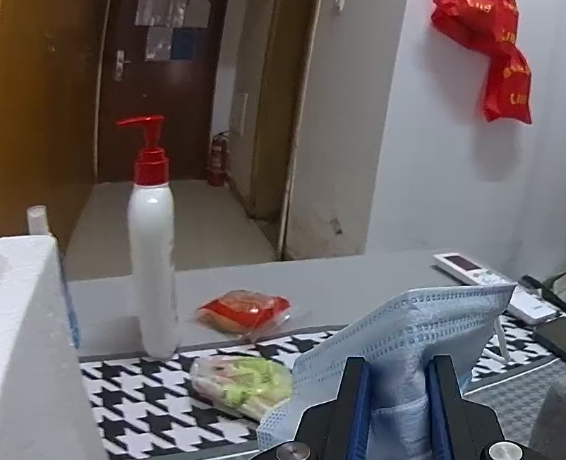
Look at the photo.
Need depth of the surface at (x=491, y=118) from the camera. Along the camera's viewing axis, the surface at (x=491, y=118) is 140.5 cm out.
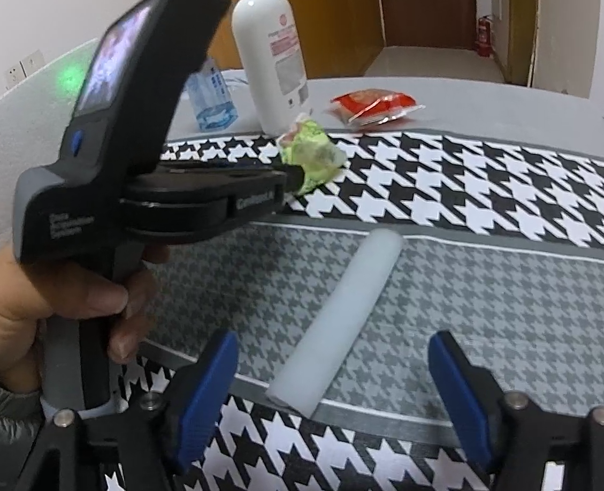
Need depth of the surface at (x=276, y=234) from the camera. Along the camera's viewing axis, the surface at (x=276, y=234) is 21.9 cm out.
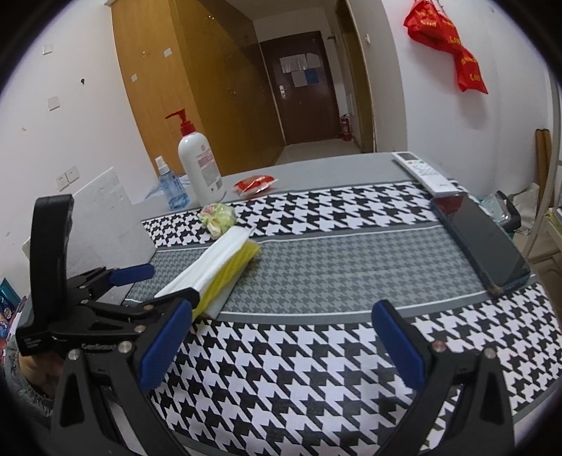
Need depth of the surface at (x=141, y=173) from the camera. Along the camera's viewing axis, the surface at (x=141, y=173) is 137.3 cm out.
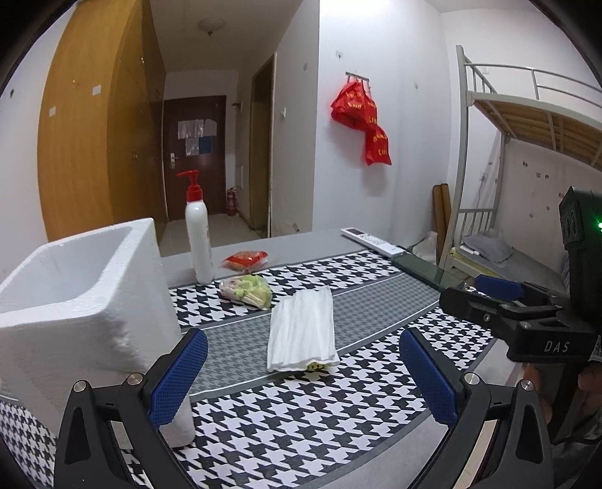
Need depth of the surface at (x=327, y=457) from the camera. Along the camera's viewing axis, the surface at (x=327, y=457) is 14.7 cm out.
